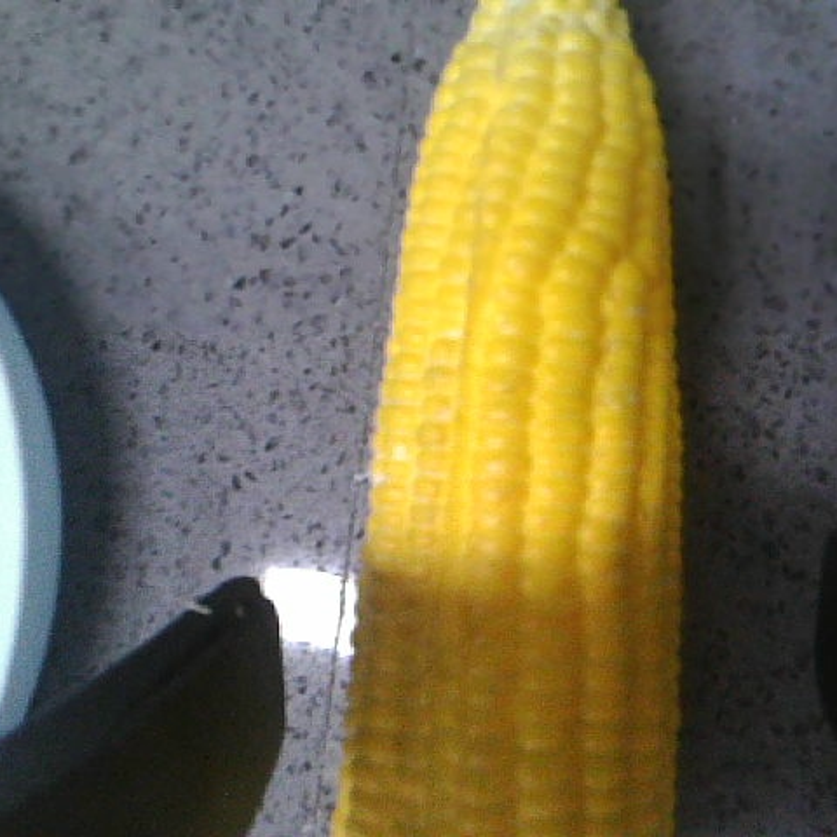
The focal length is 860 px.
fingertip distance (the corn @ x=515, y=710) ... 0.01 m.
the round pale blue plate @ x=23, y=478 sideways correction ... 0.10 m left.
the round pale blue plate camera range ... 0.17 m.
